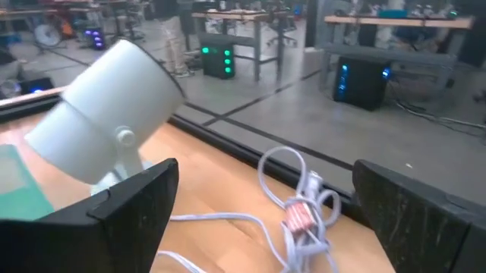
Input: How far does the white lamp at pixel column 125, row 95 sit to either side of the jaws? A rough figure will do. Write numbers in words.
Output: Left by fourteen centimetres.
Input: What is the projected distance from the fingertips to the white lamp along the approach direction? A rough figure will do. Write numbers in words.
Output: Seventeen centimetres.
